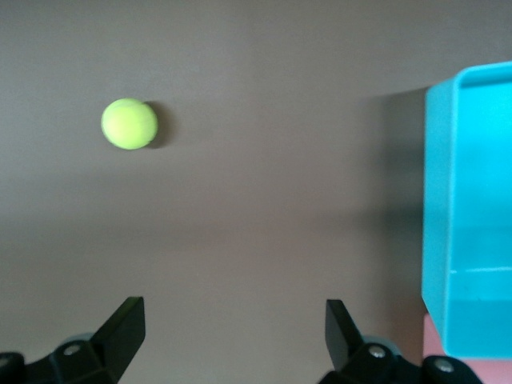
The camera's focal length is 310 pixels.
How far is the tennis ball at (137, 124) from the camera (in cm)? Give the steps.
Real size: about 6.8 cm
Edges: (102, 124), (157, 124)
Size in the image = 157 - 102 = 55 px
Depth = focal length * real size / size in the image = 310 * 6.8 / 55 = 38.3 cm
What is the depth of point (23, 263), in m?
0.540
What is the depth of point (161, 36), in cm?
41.6
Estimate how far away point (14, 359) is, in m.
0.104
